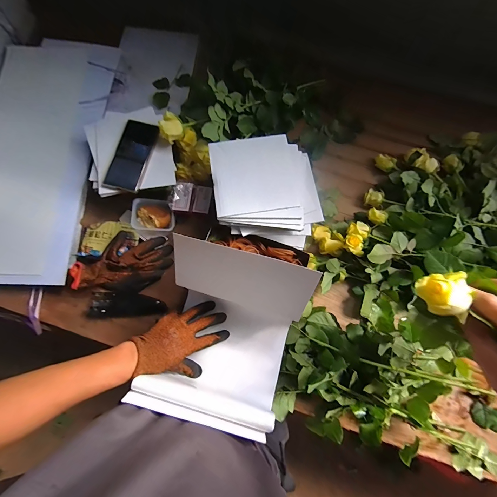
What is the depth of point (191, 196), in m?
0.588
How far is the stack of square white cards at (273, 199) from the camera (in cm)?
49.9
